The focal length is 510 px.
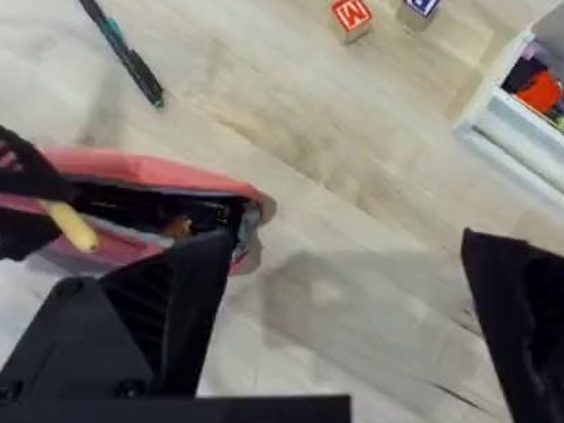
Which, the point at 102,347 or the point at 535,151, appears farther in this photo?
the point at 535,151

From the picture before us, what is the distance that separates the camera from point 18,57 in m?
0.484

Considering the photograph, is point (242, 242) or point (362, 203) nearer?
point (242, 242)

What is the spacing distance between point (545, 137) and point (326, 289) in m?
0.248

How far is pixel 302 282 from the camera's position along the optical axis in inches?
18.40

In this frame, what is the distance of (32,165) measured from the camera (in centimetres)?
25.2

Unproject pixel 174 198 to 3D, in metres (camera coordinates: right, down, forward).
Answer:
(-0.087, -0.011, 0.429)

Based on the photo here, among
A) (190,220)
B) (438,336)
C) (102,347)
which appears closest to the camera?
(102,347)

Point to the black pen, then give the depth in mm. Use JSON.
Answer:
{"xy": [116, 39], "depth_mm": 478}

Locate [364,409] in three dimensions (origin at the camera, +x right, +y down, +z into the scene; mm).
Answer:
(75, 182, 458)

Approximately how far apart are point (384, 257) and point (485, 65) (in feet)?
0.719

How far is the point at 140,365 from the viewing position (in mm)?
119

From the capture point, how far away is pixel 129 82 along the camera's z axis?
482 millimetres

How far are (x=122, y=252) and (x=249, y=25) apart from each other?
243 mm

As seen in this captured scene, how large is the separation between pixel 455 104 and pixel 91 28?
1.144 feet

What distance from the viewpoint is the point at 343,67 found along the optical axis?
1.592ft

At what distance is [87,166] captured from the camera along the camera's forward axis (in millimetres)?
429

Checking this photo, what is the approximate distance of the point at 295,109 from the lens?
48.1cm
